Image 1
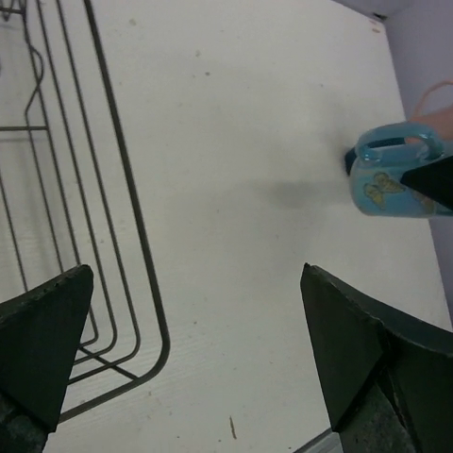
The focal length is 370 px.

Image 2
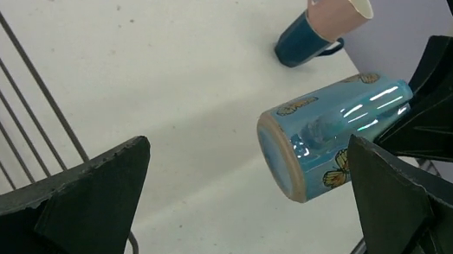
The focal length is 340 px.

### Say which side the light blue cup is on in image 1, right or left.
Right.

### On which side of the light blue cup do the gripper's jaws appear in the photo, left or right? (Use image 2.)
Left.

